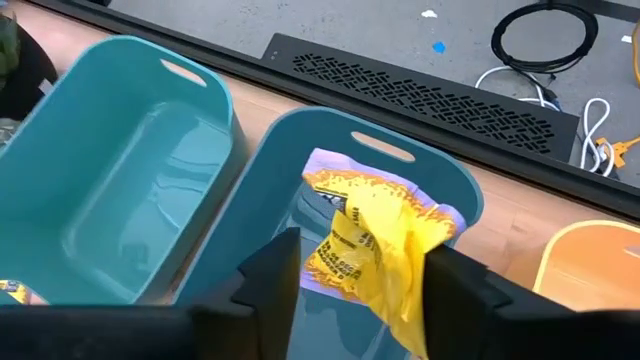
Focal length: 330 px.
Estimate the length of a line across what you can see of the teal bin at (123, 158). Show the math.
Real span: about 20.5 cm
Opposite edges: (39, 294), (184, 58)
Span in pixels = sqrt((184 - 39)^2 + (294 - 58)^2) = 277 px
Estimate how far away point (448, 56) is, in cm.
123.0
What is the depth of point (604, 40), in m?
1.154
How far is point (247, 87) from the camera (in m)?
0.321
